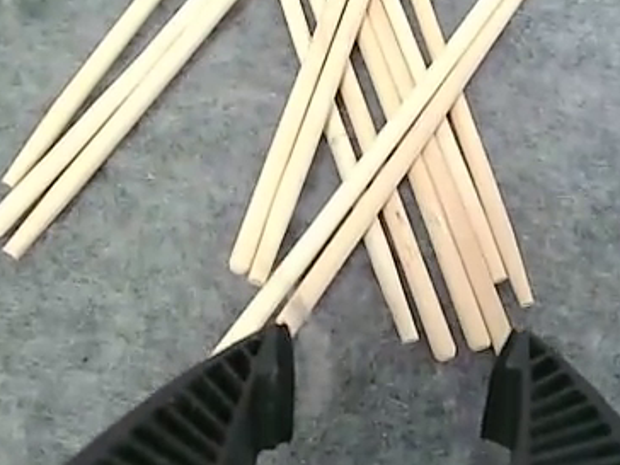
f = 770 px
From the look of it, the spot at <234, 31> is 0.225 m from the camera.
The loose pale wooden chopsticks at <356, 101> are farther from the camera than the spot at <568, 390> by 0.102 m.
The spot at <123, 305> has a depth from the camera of 0.188 m.
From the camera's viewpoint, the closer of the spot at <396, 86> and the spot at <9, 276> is the spot at <9, 276>.
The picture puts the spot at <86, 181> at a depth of 0.200 m.
